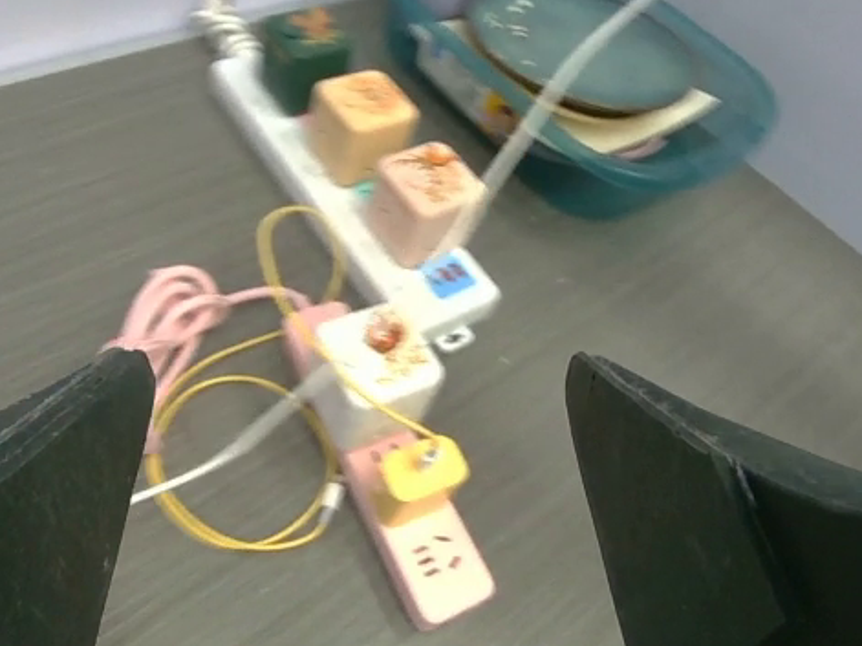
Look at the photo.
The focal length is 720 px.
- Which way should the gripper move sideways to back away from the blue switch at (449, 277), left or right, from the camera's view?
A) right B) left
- B
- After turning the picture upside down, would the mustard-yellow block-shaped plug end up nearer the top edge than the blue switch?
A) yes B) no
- A
